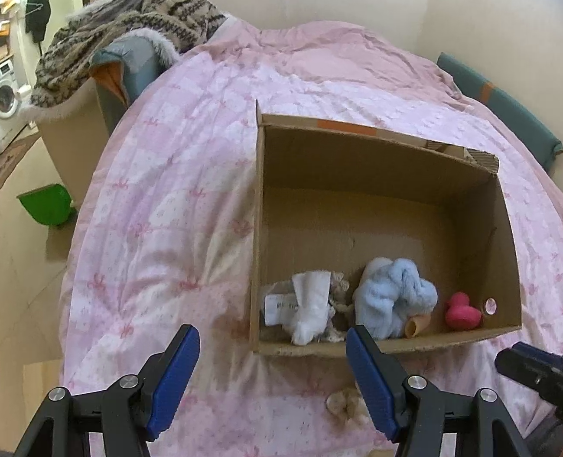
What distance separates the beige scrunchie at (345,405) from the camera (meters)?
0.199 m

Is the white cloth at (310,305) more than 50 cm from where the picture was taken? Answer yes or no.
no

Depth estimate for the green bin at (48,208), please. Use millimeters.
753 mm

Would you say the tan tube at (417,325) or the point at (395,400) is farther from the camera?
the tan tube at (417,325)

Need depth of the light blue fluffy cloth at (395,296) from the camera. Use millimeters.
232 mm

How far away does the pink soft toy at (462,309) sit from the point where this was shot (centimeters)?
24.7 cm

